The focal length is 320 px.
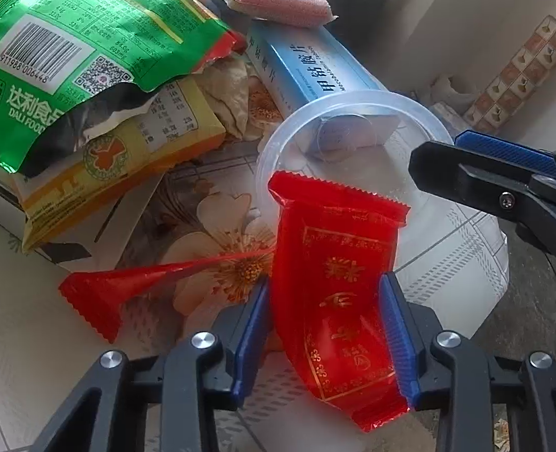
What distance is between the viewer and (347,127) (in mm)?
187

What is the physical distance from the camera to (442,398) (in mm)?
62

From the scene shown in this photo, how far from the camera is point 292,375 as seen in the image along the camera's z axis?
0.12 metres

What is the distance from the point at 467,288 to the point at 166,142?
0.627ft

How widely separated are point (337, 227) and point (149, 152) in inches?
3.12

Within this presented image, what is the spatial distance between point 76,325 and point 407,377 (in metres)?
0.12

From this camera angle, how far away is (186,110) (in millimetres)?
124

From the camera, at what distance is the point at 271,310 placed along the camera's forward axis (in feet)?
0.37

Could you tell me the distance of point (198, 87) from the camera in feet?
0.46

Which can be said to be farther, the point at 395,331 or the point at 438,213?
the point at 438,213

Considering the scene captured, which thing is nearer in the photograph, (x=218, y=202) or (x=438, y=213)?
(x=218, y=202)

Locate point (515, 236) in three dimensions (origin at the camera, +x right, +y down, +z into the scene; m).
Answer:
(0.983, 0.062, 1.058)

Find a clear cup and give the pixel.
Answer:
(353, 144)

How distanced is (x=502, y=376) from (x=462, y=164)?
0.07 meters

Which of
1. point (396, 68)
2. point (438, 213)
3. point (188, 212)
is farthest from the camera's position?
point (396, 68)

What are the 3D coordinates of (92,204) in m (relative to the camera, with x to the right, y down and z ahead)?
(-0.070, -0.007, 0.104)

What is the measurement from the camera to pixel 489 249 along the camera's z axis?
0.21 meters

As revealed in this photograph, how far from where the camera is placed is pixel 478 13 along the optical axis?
3.257ft

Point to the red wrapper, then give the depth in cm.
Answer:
[338,288], 12.5 cm
